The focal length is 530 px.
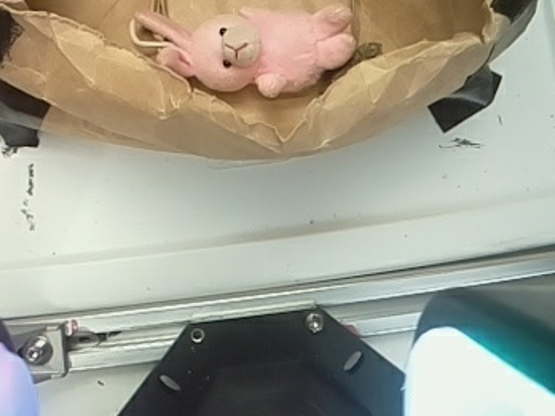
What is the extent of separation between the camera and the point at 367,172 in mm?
286

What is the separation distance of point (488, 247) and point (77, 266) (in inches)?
8.50

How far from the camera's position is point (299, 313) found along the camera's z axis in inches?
10.83

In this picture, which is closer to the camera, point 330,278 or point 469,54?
point 469,54

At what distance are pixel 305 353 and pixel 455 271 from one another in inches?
3.52

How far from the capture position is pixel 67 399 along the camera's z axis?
10.89 inches

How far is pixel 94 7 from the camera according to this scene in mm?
263

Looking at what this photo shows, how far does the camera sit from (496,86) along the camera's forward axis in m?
0.293

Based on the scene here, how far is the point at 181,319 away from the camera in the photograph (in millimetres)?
274

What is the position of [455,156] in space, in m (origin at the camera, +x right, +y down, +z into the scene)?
(0.095, -0.027, 0.292)

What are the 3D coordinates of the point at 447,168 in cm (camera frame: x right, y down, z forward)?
(9.0, -2.1, 29.1)

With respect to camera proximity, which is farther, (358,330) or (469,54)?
(358,330)

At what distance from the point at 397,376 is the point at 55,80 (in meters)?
0.218

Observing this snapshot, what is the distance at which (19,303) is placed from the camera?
265mm

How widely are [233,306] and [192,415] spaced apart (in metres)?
0.056

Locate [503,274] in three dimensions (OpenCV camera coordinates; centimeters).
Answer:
(11.7, 3.5, 29.2)

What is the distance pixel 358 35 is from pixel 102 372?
22.3cm

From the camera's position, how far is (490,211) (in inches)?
11.52

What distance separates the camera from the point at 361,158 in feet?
0.938

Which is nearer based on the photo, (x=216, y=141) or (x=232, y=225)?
(x=216, y=141)

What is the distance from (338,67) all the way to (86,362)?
0.198m
